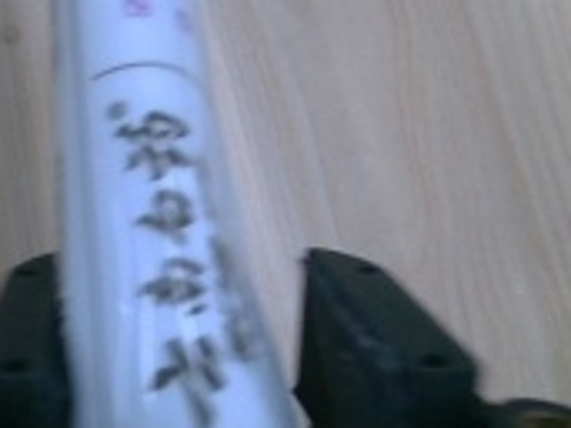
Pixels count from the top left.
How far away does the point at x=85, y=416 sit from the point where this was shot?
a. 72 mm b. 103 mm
a. 72 mm
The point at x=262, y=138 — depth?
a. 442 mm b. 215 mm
b. 215 mm
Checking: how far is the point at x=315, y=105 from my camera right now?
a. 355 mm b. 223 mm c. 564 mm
b. 223 mm
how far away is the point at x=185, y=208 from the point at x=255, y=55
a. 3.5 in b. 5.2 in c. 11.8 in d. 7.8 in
b. 5.2 in
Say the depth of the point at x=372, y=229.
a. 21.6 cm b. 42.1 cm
a. 21.6 cm
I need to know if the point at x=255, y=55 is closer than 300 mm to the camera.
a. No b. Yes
b. Yes
